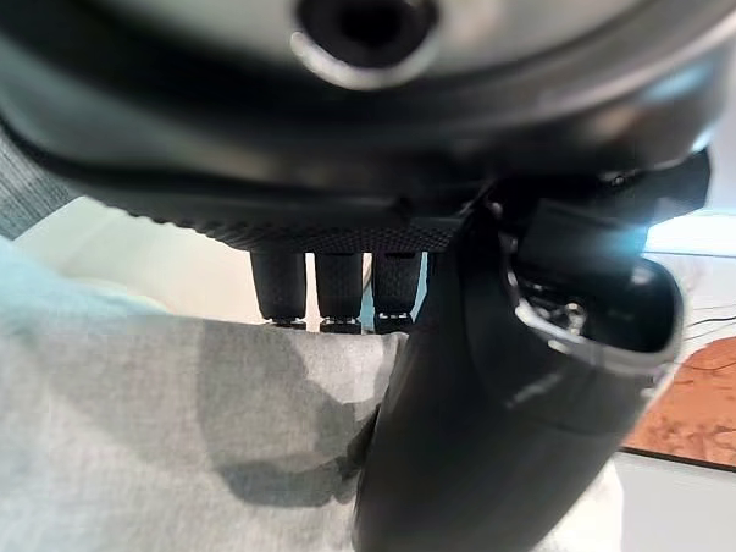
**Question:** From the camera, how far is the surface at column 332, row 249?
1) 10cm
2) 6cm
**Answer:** 1

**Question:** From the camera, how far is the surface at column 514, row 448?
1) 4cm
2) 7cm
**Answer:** 2

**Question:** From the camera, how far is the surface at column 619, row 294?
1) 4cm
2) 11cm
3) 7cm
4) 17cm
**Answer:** 3

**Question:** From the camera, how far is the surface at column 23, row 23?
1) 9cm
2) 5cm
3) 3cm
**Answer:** 2

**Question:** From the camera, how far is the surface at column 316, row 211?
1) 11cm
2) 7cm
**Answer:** 2

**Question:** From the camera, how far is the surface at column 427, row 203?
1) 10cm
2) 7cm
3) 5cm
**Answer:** 2

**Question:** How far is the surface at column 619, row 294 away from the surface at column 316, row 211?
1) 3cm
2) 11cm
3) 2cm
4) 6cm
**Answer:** 4

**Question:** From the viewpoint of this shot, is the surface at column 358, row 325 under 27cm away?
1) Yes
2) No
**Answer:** 1

